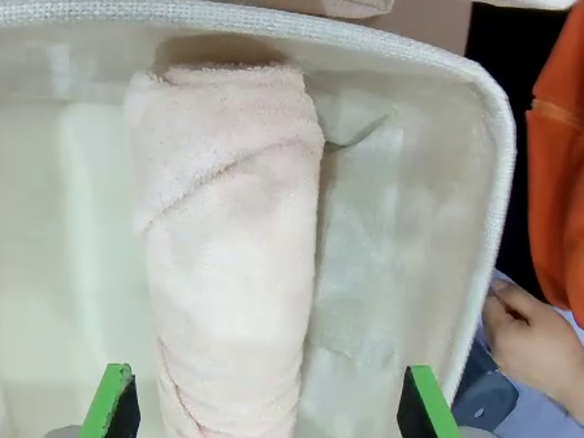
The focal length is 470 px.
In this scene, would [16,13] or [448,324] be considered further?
[448,324]

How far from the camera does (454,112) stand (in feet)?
0.55

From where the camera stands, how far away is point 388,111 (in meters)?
0.21

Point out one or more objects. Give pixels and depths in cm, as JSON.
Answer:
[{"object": "pink towel", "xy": [226, 267], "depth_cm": 16.8}]

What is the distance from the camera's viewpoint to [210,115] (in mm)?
146

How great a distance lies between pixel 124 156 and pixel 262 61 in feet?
0.33

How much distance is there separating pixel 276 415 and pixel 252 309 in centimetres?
7.2

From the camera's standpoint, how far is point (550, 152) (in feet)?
1.24

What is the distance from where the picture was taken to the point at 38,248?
215 mm

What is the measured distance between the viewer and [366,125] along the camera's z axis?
0.22 metres

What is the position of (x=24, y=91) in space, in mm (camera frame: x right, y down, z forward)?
(-117, -59, 179)

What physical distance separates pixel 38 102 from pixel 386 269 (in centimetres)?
18.7

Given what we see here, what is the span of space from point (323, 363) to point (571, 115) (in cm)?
29.9

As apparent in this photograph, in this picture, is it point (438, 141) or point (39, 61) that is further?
point (438, 141)

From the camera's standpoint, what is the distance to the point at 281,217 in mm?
169

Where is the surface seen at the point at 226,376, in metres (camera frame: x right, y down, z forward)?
(-0.027, 0.066, 0.190)

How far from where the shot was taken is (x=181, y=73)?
0.14 metres

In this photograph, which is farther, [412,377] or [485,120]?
[485,120]
